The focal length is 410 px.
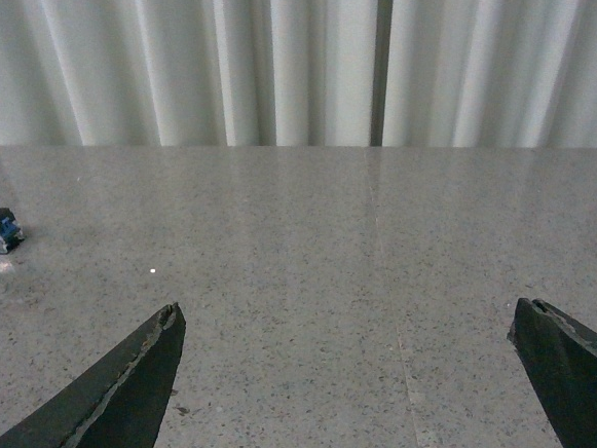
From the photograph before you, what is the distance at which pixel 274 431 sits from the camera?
246mm

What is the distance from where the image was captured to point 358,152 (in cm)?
65.3

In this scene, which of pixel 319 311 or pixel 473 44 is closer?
pixel 319 311

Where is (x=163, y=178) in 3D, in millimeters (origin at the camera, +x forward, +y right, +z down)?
(571, -187, -64)

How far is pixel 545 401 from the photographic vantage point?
8.9cm

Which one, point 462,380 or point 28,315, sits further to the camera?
point 28,315

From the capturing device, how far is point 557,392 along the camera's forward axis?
0.279 ft

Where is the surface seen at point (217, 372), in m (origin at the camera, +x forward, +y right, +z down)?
(0.284, -0.056, 0.103)

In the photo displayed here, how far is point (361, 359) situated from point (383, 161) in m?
0.39

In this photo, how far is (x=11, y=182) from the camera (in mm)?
567

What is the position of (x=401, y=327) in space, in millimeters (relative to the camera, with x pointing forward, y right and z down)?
(318, 80, 81)

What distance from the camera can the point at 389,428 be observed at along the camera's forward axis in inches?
9.66

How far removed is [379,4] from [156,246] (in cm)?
46.1

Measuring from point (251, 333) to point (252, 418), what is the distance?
0.07 metres

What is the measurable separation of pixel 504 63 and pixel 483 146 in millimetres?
131

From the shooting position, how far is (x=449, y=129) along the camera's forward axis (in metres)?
0.68

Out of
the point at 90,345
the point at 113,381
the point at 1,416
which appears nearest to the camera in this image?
the point at 113,381

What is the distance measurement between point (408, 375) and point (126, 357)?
9.52 inches

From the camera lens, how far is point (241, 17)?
0.60 m

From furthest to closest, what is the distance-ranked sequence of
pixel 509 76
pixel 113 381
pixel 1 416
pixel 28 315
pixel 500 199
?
pixel 509 76
pixel 500 199
pixel 28 315
pixel 1 416
pixel 113 381

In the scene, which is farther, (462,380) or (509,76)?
(509,76)

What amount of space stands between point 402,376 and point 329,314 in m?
0.08

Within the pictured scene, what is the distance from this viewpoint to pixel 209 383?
0.28 m
